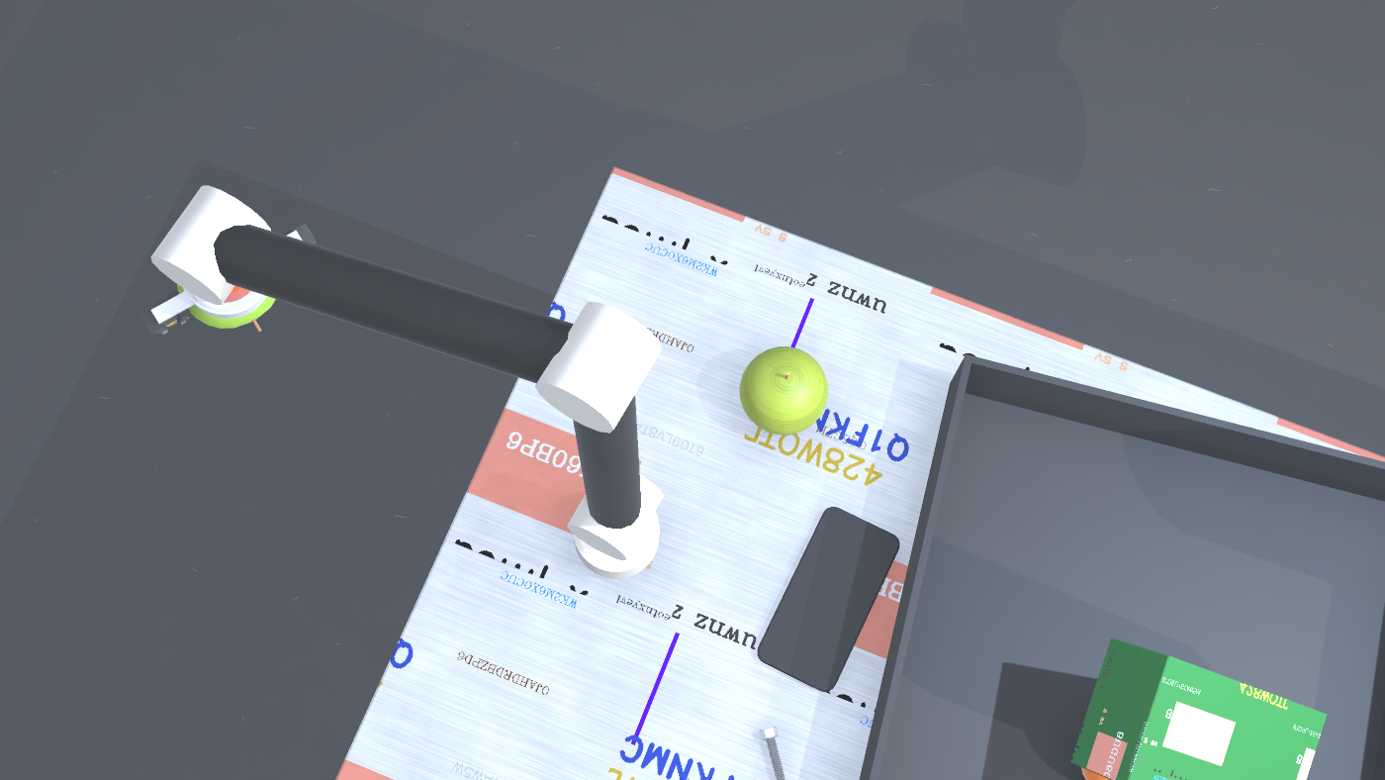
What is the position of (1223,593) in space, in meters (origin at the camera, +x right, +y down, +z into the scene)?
(0.433, 0.166, 1.409)

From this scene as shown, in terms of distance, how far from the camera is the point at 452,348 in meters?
1.030

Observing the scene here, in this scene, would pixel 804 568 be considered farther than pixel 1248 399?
No

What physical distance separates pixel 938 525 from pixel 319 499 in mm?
939

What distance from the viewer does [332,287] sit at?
1.055m

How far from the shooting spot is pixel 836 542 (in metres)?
1.407

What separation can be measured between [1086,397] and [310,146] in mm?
1215

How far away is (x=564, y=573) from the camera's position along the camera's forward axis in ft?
4.595

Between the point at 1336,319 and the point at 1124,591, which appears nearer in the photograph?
the point at 1124,591

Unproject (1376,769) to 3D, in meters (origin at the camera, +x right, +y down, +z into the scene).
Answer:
(0.540, 0.300, 1.365)

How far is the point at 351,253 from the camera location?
2193 mm

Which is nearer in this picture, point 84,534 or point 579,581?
point 579,581

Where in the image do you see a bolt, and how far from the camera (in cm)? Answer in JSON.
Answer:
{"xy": [773, 750], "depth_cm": 135.2}

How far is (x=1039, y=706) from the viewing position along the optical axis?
1376 millimetres

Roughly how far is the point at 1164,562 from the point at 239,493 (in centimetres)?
115.4

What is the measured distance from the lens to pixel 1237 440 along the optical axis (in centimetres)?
139.6

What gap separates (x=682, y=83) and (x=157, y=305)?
113.6 cm

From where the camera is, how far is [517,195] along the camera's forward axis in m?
2.224
